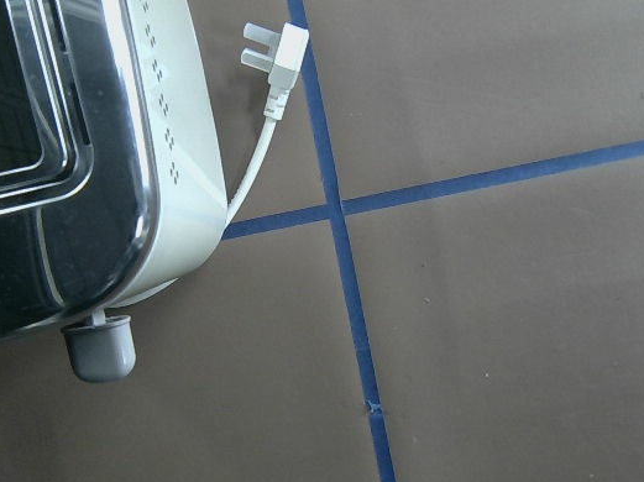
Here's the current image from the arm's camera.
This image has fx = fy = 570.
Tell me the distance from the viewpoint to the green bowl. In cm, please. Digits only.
can't see any green bowl
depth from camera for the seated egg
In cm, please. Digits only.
seated egg not found
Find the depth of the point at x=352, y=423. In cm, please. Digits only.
37.5
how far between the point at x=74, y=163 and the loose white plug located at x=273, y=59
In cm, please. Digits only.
17.5
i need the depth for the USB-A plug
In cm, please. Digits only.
can't see any USB-A plug
